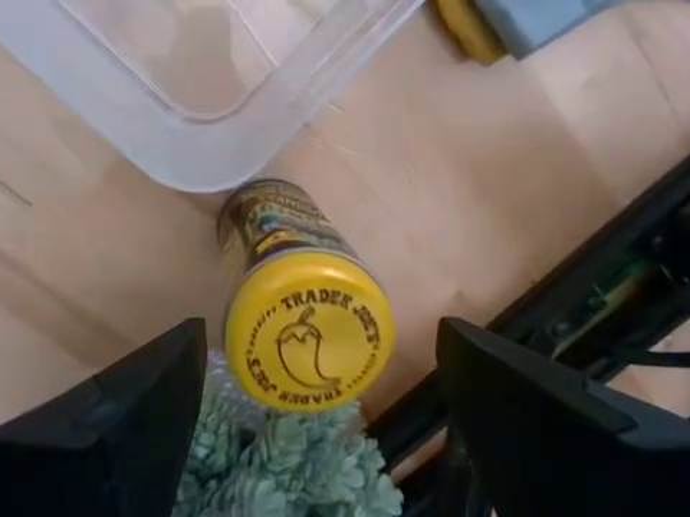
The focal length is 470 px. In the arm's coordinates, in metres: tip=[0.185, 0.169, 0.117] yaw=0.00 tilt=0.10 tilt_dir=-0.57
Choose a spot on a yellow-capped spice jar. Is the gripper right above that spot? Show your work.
Yellow-capped spice jar: pixel (302, 323)
Spot straight below the gripper: (318, 299)
Error right in the image: about -0.004 m
Error up in the image: about -0.007 m
Image right, in the arm's axes = (cos(yaw), sin(yaw)) = (cos(0.00), sin(0.00)) = (1.000, 0.000)
Image up, in the arm's axes = (-sin(yaw), cos(yaw)) = (0.000, 1.000)
Move = error right * image right + error up * image up = -0.004 * (1.000, 0.000) + (-0.007) * (0.000, 1.000) = (-0.004, -0.007) m
Target = tip + move = (0.185, 0.169) + (-0.004, -0.007) = (0.181, 0.162) m
Distance to move = sqrt((-0.004)^2 + (-0.007)^2) = 0.008 m
Lined up (within 0.02 m)? 0.008 < 0.02, so yes
